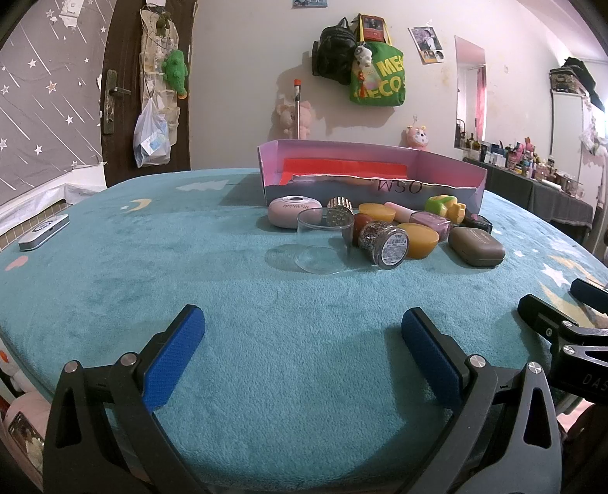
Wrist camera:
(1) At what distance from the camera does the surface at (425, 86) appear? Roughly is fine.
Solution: The surface at (425, 86) sits about 112 cm away.
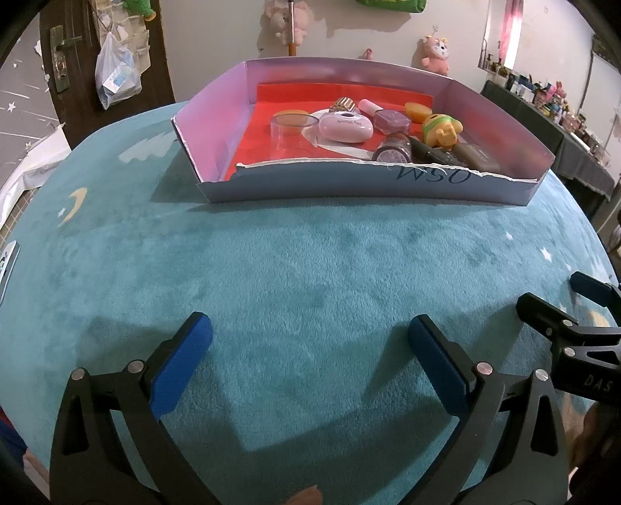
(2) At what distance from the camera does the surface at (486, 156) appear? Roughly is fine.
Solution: The surface at (486, 156) sits about 18 cm away.
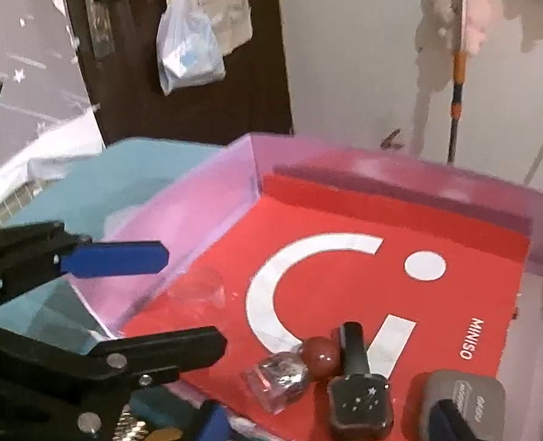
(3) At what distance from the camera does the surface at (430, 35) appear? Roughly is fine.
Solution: The surface at (430, 35) sits about 102 cm away.
